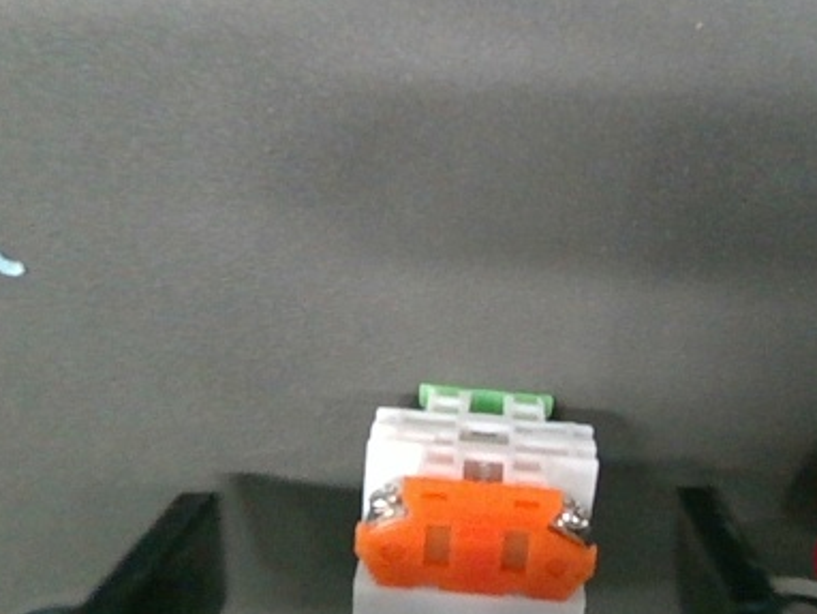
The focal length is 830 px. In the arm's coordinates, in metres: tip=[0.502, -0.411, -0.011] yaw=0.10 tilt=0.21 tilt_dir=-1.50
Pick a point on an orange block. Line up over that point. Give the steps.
Orange block: at (469, 538)
Spot straight below the gripper: (452, 549)
Offset right in the image ≈ 0.006 m
Offset up in the image ≈ 0.029 m
Image right, in the arm's axes = (cos(yaw), sin(yaw)) = (cos(0.10), sin(0.10)) = (0.995, 0.100)
Image up, in the arm's axes = (-sin(yaw), cos(yaw)) = (-0.100, 0.995)
Move = offset right × image right + offset up × image up = 0.006 × (0.995, 0.100) + 0.029 × (-0.100, 0.995) = (0.003, 0.029) m
New position = tip + move = (0.502, -0.411) + (0.003, 0.029) = (0.505, -0.382) m
Distance to move = √(0.003² + 0.029²) = 0.029 m
Already lined up (within 0.02 m)? 0.029 ≥ 0.02, so no
